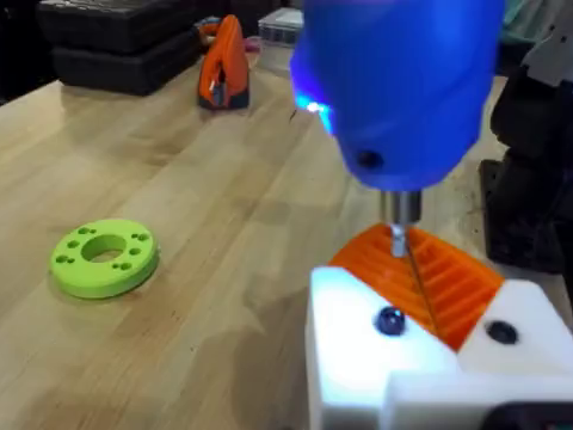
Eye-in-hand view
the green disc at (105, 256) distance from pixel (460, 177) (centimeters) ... 42.5
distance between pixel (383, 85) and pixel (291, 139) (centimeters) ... 53.3
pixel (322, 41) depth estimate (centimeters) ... 9.3
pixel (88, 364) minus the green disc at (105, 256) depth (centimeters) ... -8.8
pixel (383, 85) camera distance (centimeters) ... 9.3
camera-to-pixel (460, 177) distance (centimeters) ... 55.2
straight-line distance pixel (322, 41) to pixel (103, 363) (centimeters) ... 30.5
